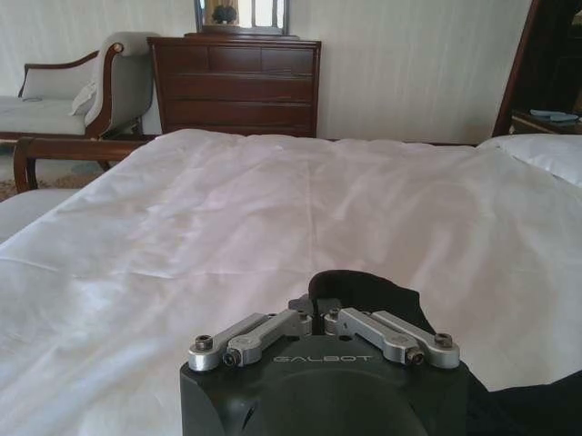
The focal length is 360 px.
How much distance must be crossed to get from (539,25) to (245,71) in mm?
2146

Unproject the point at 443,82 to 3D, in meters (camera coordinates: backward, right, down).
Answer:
(-2.896, 1.226, -1.146)

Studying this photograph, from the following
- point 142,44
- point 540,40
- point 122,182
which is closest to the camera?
point 122,182

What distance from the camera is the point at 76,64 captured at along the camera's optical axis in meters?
2.77

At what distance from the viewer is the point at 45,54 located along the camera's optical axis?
282.2 cm

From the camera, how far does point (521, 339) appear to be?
0.41 m

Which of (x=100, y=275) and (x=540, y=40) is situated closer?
(x=100, y=275)

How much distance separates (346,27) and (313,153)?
7.180ft

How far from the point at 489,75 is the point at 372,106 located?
3.132ft

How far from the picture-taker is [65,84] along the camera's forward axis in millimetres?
2808

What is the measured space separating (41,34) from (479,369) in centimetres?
358.7

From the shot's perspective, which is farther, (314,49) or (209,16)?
(209,16)

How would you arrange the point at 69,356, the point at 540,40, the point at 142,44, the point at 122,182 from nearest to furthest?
1. the point at 69,356
2. the point at 122,182
3. the point at 142,44
4. the point at 540,40

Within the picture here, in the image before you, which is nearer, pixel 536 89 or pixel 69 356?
pixel 69 356

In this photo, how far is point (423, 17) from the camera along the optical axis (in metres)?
2.69

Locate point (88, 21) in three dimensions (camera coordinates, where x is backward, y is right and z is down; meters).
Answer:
(-2.714, -1.556, -1.543)

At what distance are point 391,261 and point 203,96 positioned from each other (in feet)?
7.57

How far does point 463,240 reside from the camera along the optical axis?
2.000 feet

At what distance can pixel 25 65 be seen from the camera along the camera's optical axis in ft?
9.36

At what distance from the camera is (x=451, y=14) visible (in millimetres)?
2671

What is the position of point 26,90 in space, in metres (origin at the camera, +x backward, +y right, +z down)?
(-2.830, -2.114, -1.058)

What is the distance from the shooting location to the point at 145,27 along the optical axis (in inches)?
107.53

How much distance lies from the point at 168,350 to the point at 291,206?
377mm
